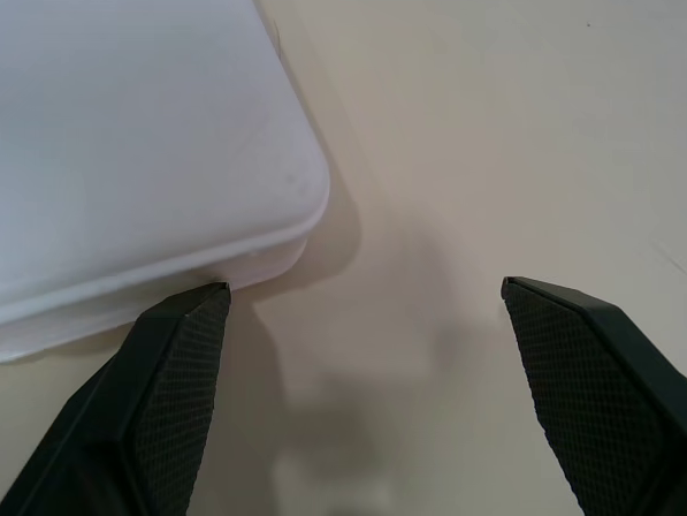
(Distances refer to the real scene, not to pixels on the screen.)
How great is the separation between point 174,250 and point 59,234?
2.0 centimetres

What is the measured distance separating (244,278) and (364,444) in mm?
48

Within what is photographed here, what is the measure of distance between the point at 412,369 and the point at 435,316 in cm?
1.6

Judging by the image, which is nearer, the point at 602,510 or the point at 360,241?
the point at 602,510

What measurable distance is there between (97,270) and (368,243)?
0.071 meters

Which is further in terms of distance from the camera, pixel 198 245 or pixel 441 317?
pixel 441 317

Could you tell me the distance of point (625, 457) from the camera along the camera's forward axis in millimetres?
64

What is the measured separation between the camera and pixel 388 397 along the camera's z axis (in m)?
0.112

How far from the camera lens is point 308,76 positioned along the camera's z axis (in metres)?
0.141

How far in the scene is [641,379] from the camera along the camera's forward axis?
0.204 feet

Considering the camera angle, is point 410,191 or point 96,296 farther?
point 410,191

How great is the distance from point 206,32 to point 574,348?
0.106 metres

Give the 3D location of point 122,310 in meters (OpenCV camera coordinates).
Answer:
(-0.044, 0.010, 0.089)

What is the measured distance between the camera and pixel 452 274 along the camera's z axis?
0.129 m

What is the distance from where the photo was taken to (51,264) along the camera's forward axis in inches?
3.05

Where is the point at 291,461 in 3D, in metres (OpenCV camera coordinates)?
(-0.012, 0.046, 0.103)

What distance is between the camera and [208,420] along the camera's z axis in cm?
8.2

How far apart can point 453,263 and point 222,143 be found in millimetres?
72

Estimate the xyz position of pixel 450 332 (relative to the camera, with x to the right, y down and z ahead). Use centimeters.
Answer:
(2.9, 2.0, 12.2)

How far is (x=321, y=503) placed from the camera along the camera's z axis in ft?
0.332

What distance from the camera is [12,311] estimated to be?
0.075m
